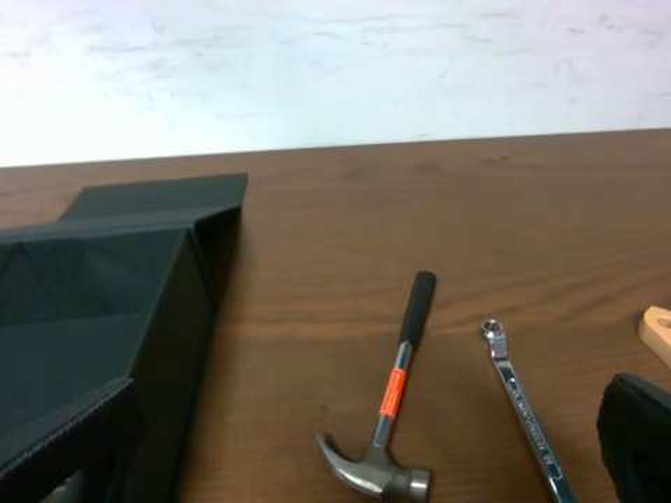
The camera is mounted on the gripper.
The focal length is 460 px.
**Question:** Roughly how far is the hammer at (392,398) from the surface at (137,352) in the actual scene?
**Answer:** 14.4 centimetres

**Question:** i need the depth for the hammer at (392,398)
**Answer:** 27.1 centimetres

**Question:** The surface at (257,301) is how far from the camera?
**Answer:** 37.0 centimetres

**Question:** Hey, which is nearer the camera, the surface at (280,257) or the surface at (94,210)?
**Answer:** The surface at (280,257)

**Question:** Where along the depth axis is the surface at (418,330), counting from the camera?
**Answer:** 32.4 centimetres

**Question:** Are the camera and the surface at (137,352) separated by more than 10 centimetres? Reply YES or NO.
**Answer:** YES

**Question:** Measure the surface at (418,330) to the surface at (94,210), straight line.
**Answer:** 38.7 centimetres

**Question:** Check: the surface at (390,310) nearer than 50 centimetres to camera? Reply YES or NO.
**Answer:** YES

